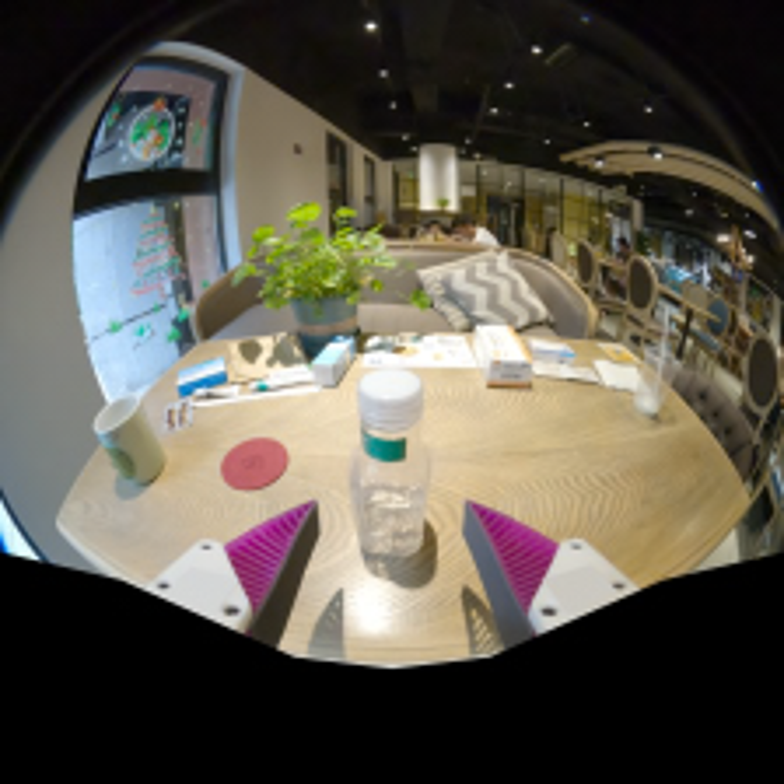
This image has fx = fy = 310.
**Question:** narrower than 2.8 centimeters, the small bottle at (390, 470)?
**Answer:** No.

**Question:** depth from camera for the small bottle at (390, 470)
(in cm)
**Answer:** The camera is 19.7 centimeters from the small bottle at (390, 470).

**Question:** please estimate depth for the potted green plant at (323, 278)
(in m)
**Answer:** 0.490 meters, roughly.

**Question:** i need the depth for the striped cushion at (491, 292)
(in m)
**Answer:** Its depth is about 1.232 meters.

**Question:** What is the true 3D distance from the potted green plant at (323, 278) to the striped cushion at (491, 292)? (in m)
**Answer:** That's roughly 0.951 meters.

